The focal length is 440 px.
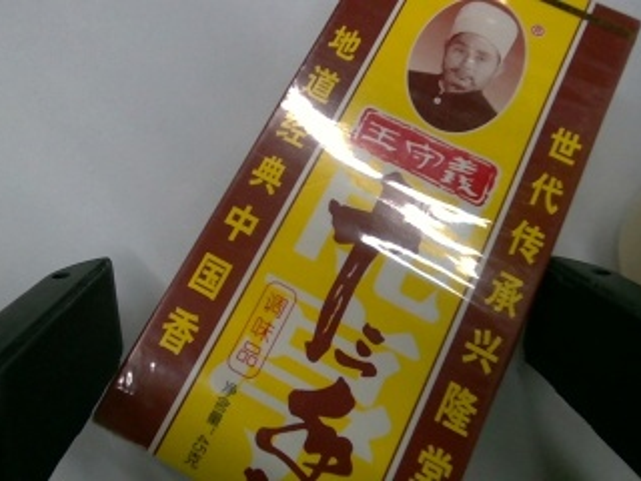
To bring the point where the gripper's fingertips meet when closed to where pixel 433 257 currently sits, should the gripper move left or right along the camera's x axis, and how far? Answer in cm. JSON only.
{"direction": "right", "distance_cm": 2.2}

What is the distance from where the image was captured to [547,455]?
0.099 metres

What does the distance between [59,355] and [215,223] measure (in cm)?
3.3

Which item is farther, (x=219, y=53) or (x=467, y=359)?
(x=219, y=53)

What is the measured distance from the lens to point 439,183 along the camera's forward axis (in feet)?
0.276

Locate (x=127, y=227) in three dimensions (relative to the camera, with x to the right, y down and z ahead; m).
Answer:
(-0.046, -0.003, 0.099)

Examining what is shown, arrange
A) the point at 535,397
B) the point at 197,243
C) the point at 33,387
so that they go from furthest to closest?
the point at 535,397 → the point at 197,243 → the point at 33,387

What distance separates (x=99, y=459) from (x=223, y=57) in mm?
100

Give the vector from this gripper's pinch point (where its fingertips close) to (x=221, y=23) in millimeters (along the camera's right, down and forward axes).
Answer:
(-25, -65, 2)

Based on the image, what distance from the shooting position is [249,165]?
81mm

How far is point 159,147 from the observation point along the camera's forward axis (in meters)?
0.105

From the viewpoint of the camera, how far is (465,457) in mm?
73

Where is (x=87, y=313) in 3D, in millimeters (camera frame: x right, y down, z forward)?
(-39, 12, 69)

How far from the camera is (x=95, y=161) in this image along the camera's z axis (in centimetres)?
10.2

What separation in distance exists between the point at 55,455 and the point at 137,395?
14mm

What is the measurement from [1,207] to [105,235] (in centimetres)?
2.6

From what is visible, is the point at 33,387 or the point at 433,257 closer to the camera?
the point at 33,387

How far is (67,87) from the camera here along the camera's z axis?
106 millimetres

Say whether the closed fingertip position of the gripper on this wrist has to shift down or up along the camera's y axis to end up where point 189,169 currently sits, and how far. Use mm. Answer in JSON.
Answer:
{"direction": "up", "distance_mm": 24}

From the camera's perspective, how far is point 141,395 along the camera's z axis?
7.0 cm

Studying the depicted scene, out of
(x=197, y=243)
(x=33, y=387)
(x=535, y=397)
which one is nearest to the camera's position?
(x=33, y=387)

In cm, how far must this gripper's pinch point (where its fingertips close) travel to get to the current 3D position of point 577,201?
6.7

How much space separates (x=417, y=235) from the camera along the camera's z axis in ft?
0.266

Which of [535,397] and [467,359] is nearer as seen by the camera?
[467,359]

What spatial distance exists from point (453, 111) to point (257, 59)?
0.054 m

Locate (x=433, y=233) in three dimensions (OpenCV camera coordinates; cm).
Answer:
(2.0, -0.1, 8.2)

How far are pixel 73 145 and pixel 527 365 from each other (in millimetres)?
120
